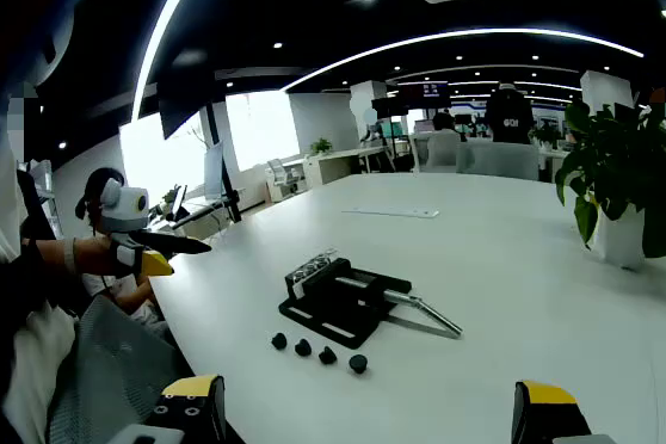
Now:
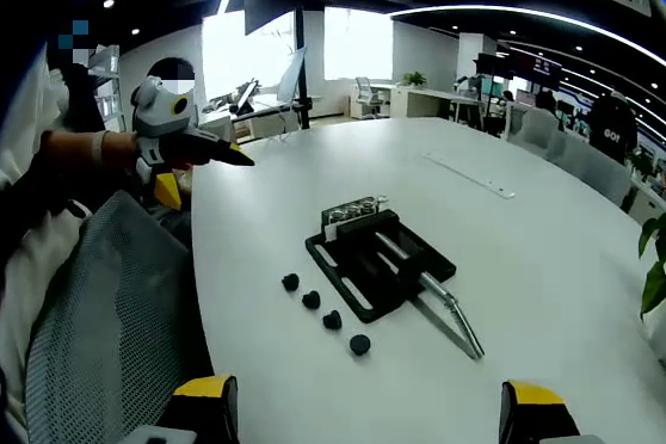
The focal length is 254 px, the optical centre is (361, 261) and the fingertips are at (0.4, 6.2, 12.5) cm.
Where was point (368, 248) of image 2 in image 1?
[333, 295]
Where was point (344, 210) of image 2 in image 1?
[303, 269]
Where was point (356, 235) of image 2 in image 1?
[320, 285]
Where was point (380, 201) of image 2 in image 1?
[329, 253]
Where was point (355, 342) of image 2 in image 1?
[354, 361]
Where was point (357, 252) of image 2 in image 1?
[325, 300]
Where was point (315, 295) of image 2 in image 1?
[304, 342]
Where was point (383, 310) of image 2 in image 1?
[365, 335]
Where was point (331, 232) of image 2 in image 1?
[298, 289]
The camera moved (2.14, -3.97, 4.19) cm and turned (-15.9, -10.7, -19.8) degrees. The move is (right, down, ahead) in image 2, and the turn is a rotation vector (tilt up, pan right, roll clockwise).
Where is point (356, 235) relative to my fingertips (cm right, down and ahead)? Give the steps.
Same point in image 1: (320, 285)
Lens distortion: small
Corrected for the turn = (320, 285) rotated by (15.9, 10.7, 19.8) degrees = (373, 208)
Parallax in y = 208 − 235 = -27 px
Pixels from centre = 208 − 261 = -53 px
Depth = (focal length × move down − pixels from centre × move ahead) ÷ parallax = (254 × (-3.97) − (-53) × 4.19) ÷ (-27) = (-1008.38 − (-222.07)) ÷ (-27) = -786.31 ÷ (-27) = 29.1 cm
Right of the camera = (x − centre x) × depth ÷ focal length = (356 − 361) × 29.1 ÷ 254 = -0.6 cm
Down from the camera = (y − centre y) × depth ÷ focal length = (235 − 261) × 29.1 ÷ 254 = -3.0 cm
Offset = (right, down, depth) − fingertips = (-0.6, -3.0, 29.1) − (0.4, 6.2, 12.5) = (-1.0, -9.2, 16.6) cm
Is that point where the fingertips would close? no
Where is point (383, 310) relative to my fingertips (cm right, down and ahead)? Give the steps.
Same point in image 1: (365, 335)
Lens distortion: small
Corrected for the turn = (365, 335) rotated by (15.9, 10.7, 19.8) degrees = (398, 269)
Parallax in y = 269 − 310 = -41 px
Pixels from centre = 269 − 261 = 8 px
Depth = (focal length × move down − pixels from centre × move ahead) ÷ parallax = (254 × (-3.97) − 8 × 4.19) ÷ (-41) = (-1008.38 − 33.52) ÷ (-41) = -1041.9 ÷ (-41) = 25.4 cm
Right of the camera = (x − centre x) × depth ÷ focal length = (383 − 361) × 25.4 ÷ 254 = 2.2 cm
Down from the camera = (y − centre y) × depth ÷ focal length = (310 − 261) × 25.4 ÷ 254 = 4.9 cm
Offset = (right, down, depth) − fingertips = (2.2, 4.9, 25.4) − (0.4, 6.2, 12.5) = (1.8, -1.3, 12.9) cm
Is that point where the fingertips would close? no
